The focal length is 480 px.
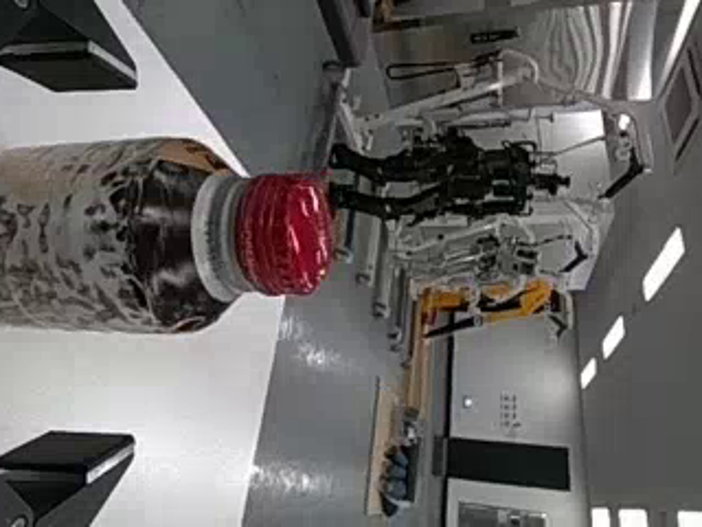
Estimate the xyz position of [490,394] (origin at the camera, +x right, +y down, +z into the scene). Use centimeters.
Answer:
(289.2, 271.1, 975.2)

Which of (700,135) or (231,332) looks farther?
(700,135)

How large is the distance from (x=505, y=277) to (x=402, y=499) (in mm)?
2308

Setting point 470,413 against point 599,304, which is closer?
point 599,304

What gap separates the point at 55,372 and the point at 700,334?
4977mm

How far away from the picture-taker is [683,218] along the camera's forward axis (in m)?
4.394

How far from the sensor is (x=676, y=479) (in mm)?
4481

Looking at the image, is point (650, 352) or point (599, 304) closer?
point (650, 352)

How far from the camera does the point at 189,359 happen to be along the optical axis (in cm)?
31.6

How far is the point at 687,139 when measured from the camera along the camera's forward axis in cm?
427.4

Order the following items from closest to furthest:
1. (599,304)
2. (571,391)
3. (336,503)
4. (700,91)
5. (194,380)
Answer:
(194,380) → (336,503) → (700,91) → (599,304) → (571,391)

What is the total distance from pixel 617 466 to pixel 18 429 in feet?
26.353

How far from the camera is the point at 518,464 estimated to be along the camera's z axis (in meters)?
9.083

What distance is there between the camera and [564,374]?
9.415 m

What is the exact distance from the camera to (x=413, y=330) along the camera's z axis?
560.6 centimetres

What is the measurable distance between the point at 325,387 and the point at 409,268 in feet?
7.552

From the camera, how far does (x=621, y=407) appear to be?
647.6 centimetres

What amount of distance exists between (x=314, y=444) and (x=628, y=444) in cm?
517.0

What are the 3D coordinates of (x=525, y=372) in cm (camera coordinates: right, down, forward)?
(360.5, 224.7, 968.5)

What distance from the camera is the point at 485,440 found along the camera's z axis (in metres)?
9.444

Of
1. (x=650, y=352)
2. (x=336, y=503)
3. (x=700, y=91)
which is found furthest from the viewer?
(x=650, y=352)

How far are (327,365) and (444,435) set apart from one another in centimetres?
739.8

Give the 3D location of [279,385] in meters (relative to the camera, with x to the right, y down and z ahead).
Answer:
(-0.362, 0.624, 2.442)
